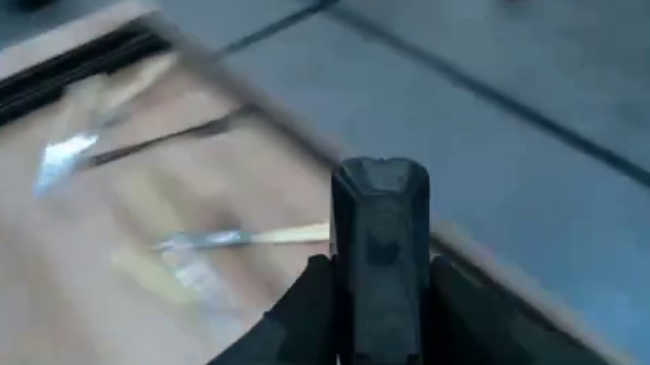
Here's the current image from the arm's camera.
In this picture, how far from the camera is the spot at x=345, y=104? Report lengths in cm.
169.2cm.

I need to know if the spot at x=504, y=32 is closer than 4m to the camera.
yes

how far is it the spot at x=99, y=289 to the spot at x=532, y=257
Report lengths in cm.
Roughly 113.9cm in a straight line.

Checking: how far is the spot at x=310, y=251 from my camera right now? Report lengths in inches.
The depth is 18.6in.

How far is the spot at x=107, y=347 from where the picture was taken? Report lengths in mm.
Somewhere near 419mm.

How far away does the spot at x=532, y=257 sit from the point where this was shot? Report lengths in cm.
About 124.7cm from the camera.

